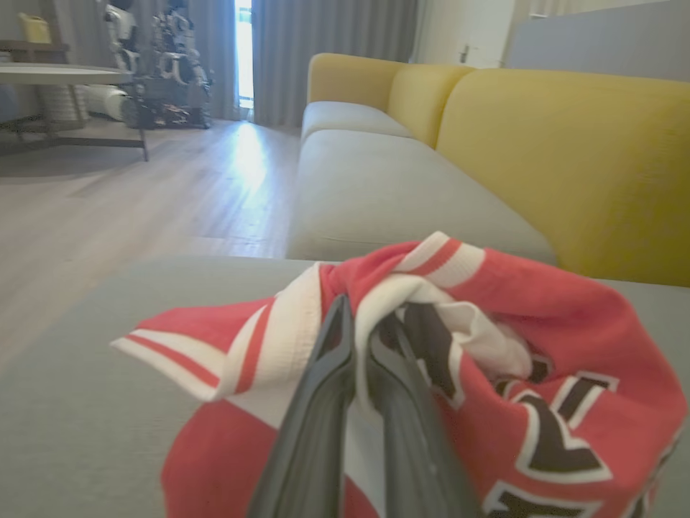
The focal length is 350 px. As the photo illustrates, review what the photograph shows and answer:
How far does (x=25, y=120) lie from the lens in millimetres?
2181

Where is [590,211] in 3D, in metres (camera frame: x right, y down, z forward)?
(0.504, -0.097, 0.696)

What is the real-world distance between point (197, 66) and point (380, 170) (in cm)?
275.0

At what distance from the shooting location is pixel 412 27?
3.34 m

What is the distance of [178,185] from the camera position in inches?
70.78

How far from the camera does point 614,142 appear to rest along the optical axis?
65.6 centimetres

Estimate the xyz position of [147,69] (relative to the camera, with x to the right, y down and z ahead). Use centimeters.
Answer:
(-167.1, -160.8, 304.5)

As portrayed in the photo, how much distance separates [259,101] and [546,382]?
12.826 feet

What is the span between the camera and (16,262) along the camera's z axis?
107.6 centimetres

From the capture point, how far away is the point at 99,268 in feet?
3.61

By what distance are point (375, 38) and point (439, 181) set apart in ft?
9.97

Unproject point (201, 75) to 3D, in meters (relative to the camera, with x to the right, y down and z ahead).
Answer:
(-1.202, -1.545, 3.023)

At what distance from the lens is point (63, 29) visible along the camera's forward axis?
9.840 ft

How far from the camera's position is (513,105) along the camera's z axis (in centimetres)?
102.5

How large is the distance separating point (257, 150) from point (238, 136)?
0.48 meters

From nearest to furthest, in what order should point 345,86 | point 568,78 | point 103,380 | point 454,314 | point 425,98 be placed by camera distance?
1. point 454,314
2. point 103,380
3. point 568,78
4. point 425,98
5. point 345,86

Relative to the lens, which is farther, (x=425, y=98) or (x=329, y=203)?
(x=425, y=98)

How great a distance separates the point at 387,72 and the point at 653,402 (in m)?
2.94

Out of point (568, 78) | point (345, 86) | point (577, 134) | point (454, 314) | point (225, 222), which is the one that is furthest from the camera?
point (345, 86)

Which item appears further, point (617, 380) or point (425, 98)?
point (425, 98)

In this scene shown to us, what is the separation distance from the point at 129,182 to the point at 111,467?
1.86 m

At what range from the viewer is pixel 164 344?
115 millimetres
